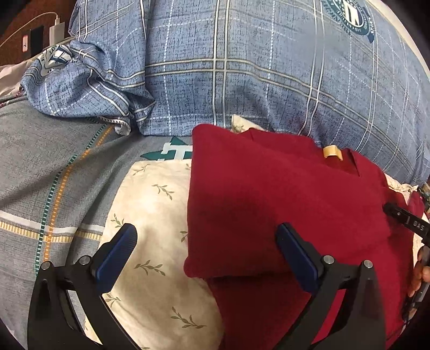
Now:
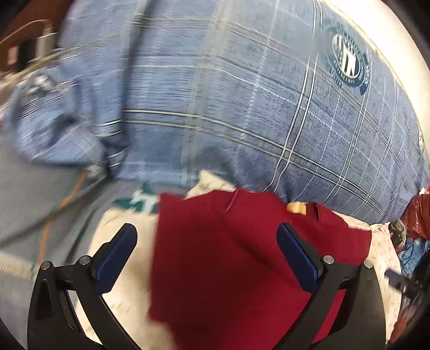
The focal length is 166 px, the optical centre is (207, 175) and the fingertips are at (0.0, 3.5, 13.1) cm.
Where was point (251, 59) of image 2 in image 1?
[262, 10]
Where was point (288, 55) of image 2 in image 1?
[295, 6]
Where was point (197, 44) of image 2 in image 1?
[209, 2]
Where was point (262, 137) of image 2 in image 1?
[288, 76]
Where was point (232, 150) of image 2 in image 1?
[261, 88]
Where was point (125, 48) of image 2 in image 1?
[141, 11]
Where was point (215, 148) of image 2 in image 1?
[244, 86]
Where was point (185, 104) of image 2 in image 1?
[208, 50]
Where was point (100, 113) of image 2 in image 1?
[121, 70]
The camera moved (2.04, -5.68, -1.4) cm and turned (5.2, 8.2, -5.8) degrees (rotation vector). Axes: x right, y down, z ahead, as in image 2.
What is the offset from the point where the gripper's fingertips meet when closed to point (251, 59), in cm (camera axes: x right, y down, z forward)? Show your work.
Match in image 1: (262, 10)
Lens distortion: too large to triangulate
Estimated depth: about 18.6 cm
Right of the camera: about 6.2 cm
Down from the camera: about -16.4 cm
Offset = (right, down, depth) - fingertips = (6.2, -16.4, 18.6) - (0.0, 3.5, 13.1) = (6.2, -19.9, 5.5) cm
If I closed now, would that point be between the fingertips? no
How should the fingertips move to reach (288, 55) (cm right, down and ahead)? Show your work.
Match in image 1: (295, 6)
Lens distortion: too large to triangulate
Estimated depth: about 18.0 cm
Right of the camera: about 12.3 cm
Down from the camera: about -18.2 cm
Offset = (right, down, depth) - fingertips = (12.3, -18.2, 18.0) - (0.0, 3.5, 13.1) = (12.3, -21.7, 4.9) cm
If I closed now, would that point be between the fingertips? no
